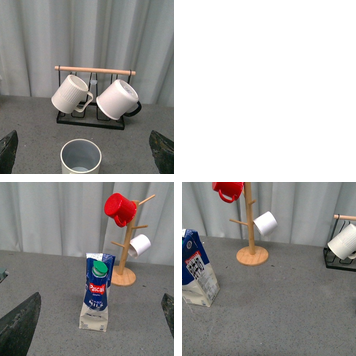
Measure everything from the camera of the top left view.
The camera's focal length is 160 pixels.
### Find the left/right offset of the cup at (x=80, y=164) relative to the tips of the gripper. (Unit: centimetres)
Right 2.5 centimetres.

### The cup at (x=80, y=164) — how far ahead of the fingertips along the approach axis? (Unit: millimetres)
About 185 millimetres.

